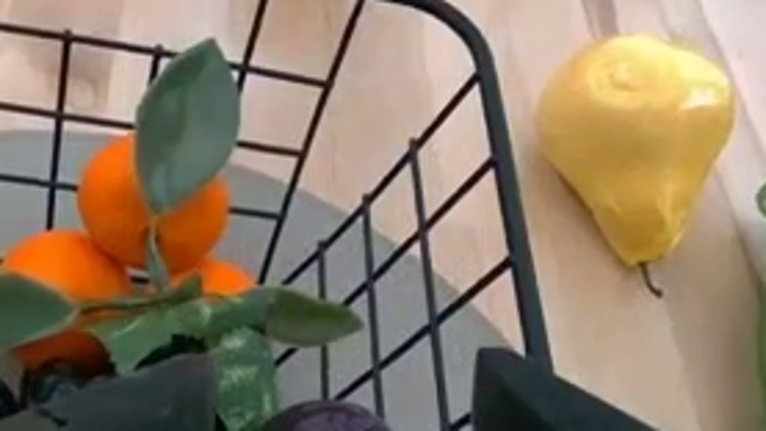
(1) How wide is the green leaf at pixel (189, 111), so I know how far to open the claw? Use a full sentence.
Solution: Width-wise, the green leaf at pixel (189, 111) comes in at 28mm.
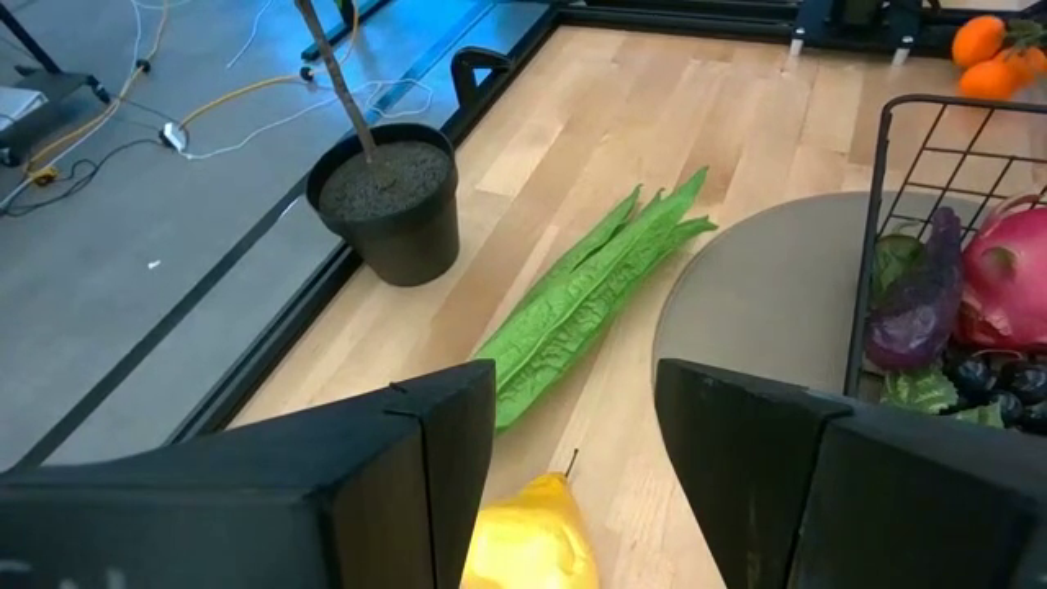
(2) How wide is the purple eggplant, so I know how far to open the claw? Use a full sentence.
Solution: Width-wise, the purple eggplant comes in at 39mm.
